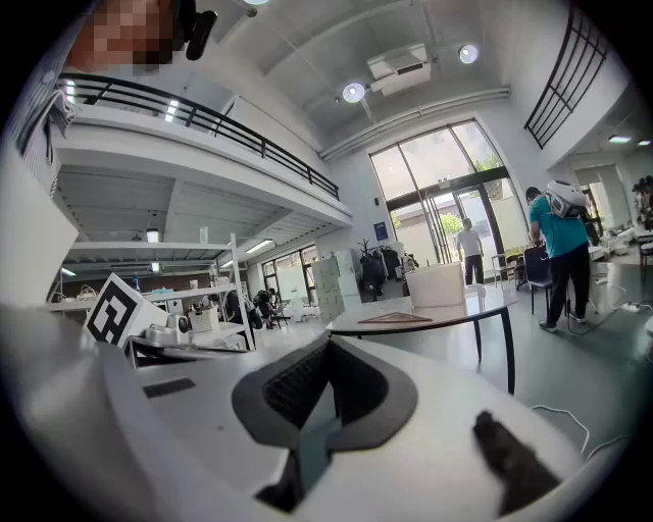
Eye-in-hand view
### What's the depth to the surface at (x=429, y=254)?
Maybe 362.4 cm.

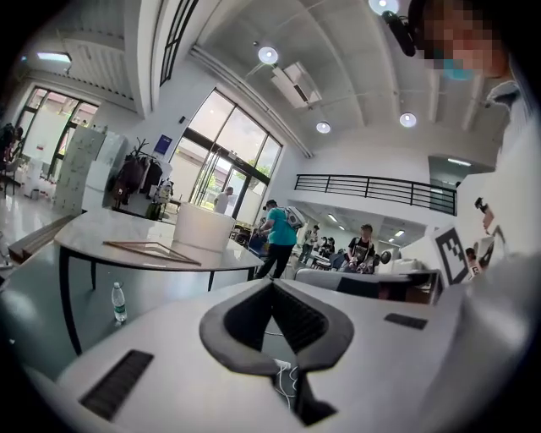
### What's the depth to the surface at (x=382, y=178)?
Maybe 345.4 cm.

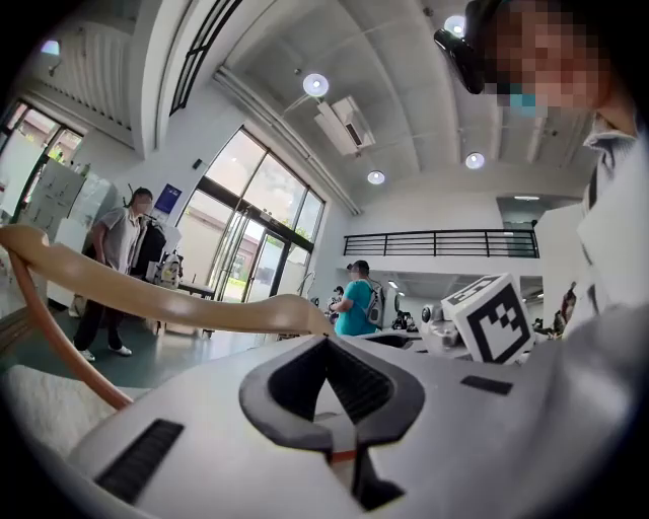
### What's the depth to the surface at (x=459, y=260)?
Maybe 341.7 cm.

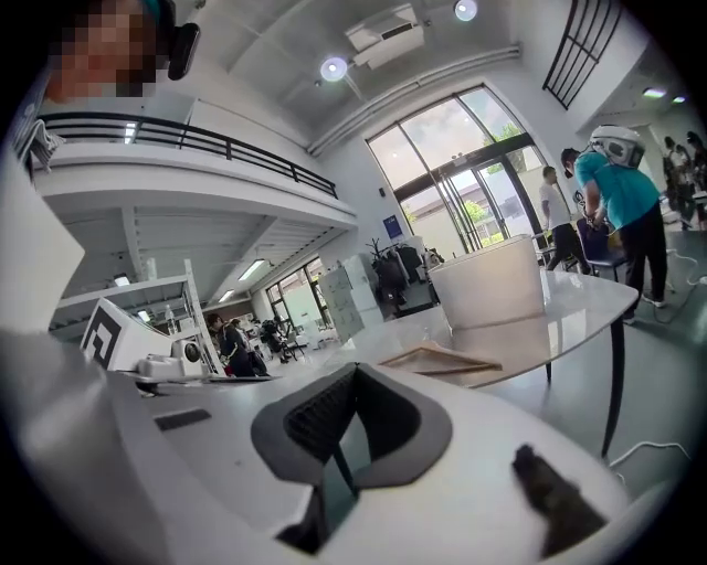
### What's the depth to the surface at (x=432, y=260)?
Maybe 298.5 cm.

